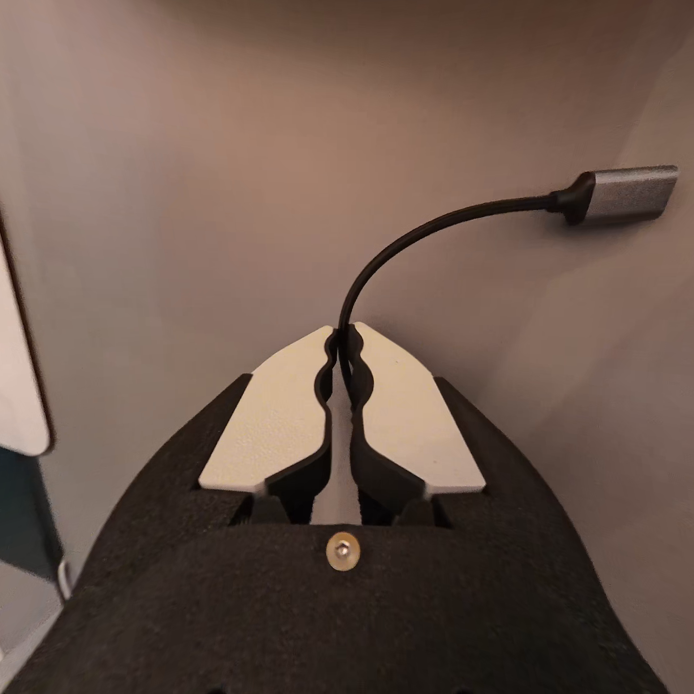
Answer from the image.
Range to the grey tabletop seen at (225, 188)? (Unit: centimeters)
Around 15.2 cm.
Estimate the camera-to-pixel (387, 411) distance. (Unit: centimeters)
Around 8.2 cm.
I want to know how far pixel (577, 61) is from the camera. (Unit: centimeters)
Around 10.9 cm.
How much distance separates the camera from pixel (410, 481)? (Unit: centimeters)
Around 6.4 cm.
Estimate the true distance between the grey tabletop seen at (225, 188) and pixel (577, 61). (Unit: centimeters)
Around 15.8 cm.
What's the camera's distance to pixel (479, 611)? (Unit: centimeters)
Around 4.3 cm.
